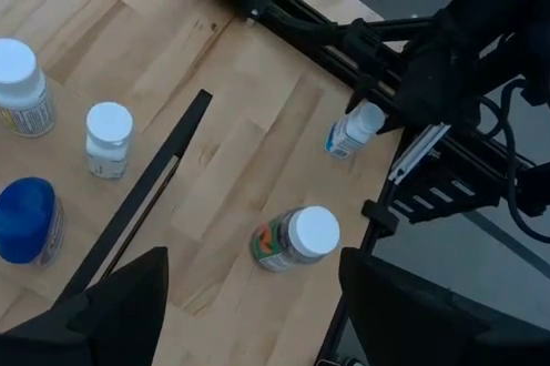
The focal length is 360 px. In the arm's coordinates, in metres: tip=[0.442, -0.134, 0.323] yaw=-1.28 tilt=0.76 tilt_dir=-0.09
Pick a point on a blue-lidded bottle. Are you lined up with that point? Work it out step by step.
Blue-lidded bottle: pixel (28, 211)
Going straight down, the gripper lands at: (139, 314)
Error right in the picture ~ -0.103 m
Error up in the picture ~ 0.066 m
Picture right, in the arm's axes = (cos(yaw), sin(yaw)) = (cos(-1.28), sin(-1.28)) = (0.287, -0.958)
Picture up, in the arm's axes = (-sin(yaw), cos(yaw)) = (0.958, 0.287)
Move = error right * picture right + error up * picture up = -0.103 * (0.287, -0.958) + 0.066 * (0.958, 0.287) = (0.034, 0.118) m
New position = tip + move = (0.442, -0.134) + (0.034, 0.118) = (0.476, -0.016) m
Distance to move = sqrt(0.034**2 + 0.118**2) = 0.123 m
Lined up (within 0.02 m)? 0.123 >= 0.02, so no
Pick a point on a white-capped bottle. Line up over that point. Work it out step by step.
White-capped bottle: pixel (16, 81)
Going straight down, the gripper lands at: (139, 314)
Error right in the picture ~ -0.129 m
Error up in the picture ~ 0.172 m
Picture right, in the arm's axes = (cos(yaw), sin(yaw)) = (cos(-1.28), sin(-1.28)) = (0.287, -0.958)
Picture up, in the arm's axes = (-sin(yaw), cos(yaw)) = (0.958, 0.287)
Move = error right * picture right + error up * picture up = -0.129 * (0.287, -0.958) + 0.172 * (0.958, 0.287) = (0.128, 0.173) m
New position = tip + move = (0.442, -0.134) + (0.128, 0.173) = (0.570, 0.039) m
Distance to move = sqrt(0.128**2 + 0.173**2) = 0.215 m
Lined up before moving (within 0.02 m)? 0.215 >= 0.02, so no
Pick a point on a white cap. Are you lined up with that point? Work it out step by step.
White cap: pixel (314, 227)
Going straight down, the gripper lands at: (139, 314)
Error right in the picture ~ 0.153 m
Error up in the picture ~ 0.081 m
Picture right, in the arm's axes = (cos(yaw), sin(yaw)) = (cos(-1.28), sin(-1.28)) = (0.287, -0.958)
Picture up, in the arm's axes = (-sin(yaw), cos(yaw)) = (0.958, 0.287)
Move = error right * picture right + error up * picture up = 0.153 * (0.287, -0.958) + 0.081 * (0.958, 0.287) = (0.122, -0.123) m
New position = tip + move = (0.442, -0.134) + (0.122, -0.123) = (0.564, -0.257) m
Distance to move = sqrt(0.122**2 + (-0.123)**2) = 0.173 m
Lined up (within 0.02 m)? 0.173 >= 0.02, so no
